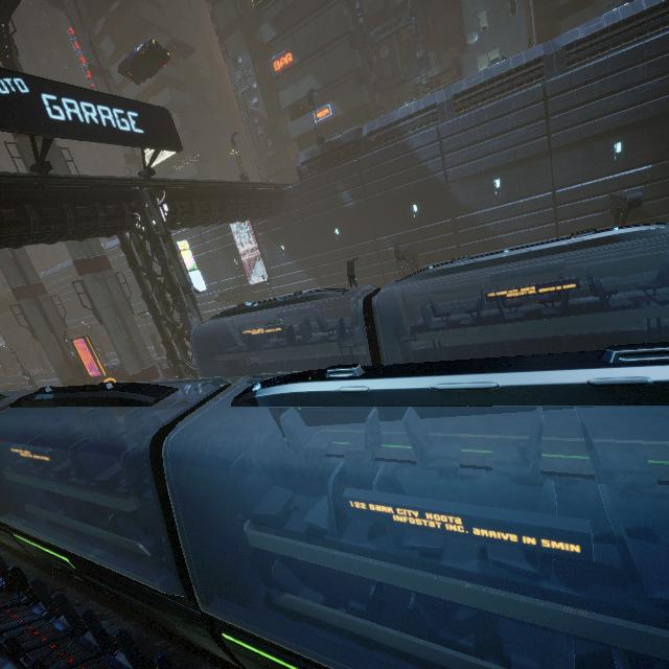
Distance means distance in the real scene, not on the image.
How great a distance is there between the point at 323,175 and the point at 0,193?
64.4ft

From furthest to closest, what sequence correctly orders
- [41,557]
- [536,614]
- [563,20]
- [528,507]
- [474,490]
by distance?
[563,20], [41,557], [474,490], [528,507], [536,614]

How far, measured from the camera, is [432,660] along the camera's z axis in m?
3.50

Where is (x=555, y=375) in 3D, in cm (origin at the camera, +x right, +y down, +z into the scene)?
(190, 35, 287)

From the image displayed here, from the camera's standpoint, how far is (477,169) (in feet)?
72.0

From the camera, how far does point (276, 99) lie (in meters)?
38.7

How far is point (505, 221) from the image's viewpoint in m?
22.3

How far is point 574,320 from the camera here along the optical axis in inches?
303

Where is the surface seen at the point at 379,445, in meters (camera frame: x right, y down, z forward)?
(0.71, 1.73, 5.21)

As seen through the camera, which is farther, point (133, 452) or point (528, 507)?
point (133, 452)

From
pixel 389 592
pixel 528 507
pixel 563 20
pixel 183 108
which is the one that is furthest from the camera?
pixel 183 108

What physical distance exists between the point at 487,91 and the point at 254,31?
30574 mm

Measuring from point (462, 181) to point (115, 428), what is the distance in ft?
78.3

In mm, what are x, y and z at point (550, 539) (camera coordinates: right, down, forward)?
(1543, 1468, 2391)

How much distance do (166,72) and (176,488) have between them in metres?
56.0

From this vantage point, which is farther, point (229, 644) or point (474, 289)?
point (474, 289)

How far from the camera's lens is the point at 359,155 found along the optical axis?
25219 mm

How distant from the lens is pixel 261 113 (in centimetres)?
3831

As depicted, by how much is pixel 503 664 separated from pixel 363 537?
7.52ft

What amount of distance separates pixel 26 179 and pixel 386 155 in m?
20.3

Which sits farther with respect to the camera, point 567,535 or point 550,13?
point 550,13

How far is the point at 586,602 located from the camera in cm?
443

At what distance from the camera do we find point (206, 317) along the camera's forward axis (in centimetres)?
3812
